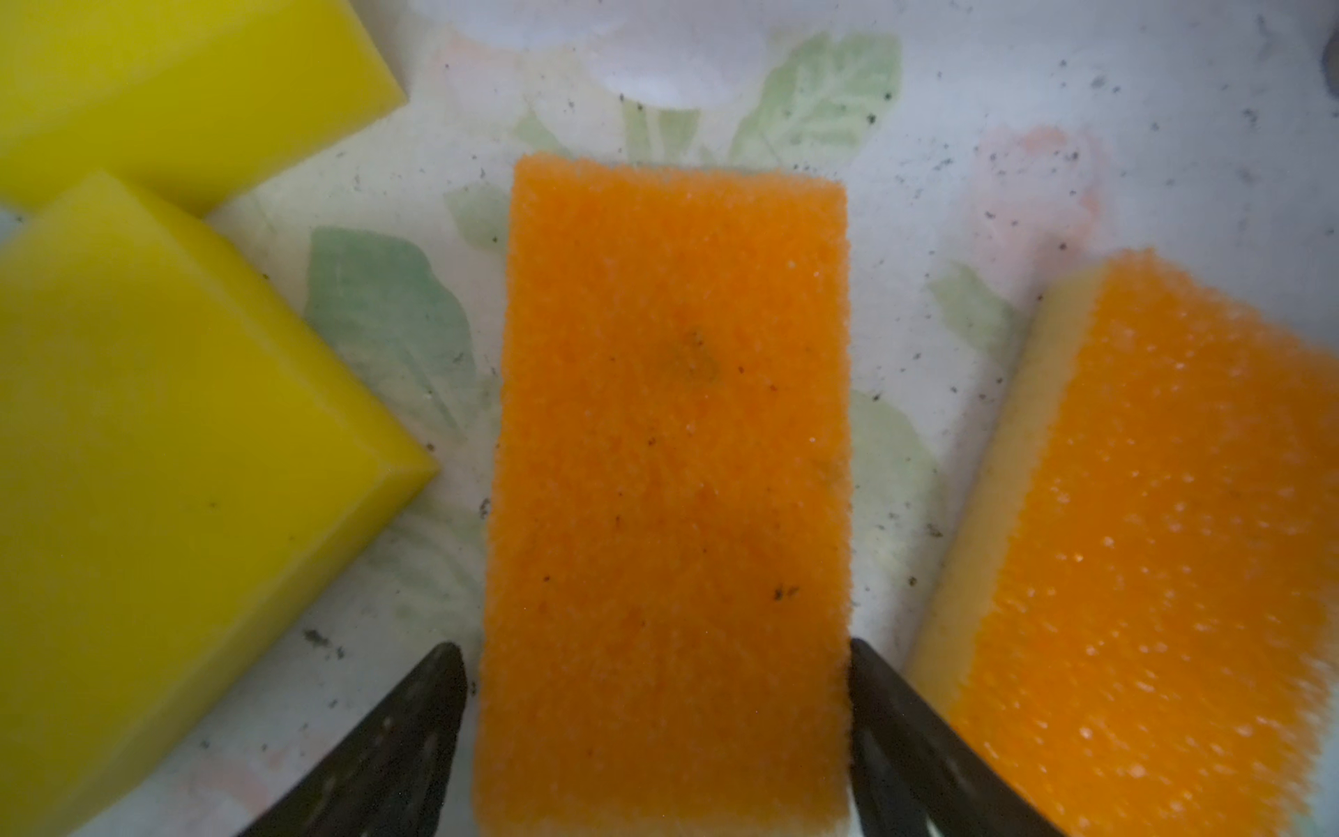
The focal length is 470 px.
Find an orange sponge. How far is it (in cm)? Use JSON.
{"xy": [667, 435], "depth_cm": 8.7}
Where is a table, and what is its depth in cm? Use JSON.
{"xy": [1015, 108], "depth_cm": 12.2}
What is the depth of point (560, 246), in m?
0.09
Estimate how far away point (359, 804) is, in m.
0.06
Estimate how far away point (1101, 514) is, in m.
0.09
